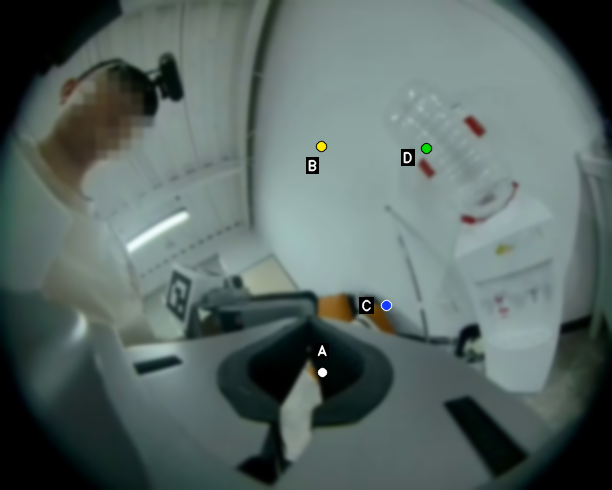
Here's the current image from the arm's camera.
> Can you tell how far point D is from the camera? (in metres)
about 0.291 m
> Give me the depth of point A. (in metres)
about 0.084 m
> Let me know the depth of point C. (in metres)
about 1.050 m
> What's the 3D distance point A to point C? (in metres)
about 1.218 m
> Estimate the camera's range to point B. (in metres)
about 0.854 m
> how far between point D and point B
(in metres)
about 0.728 m
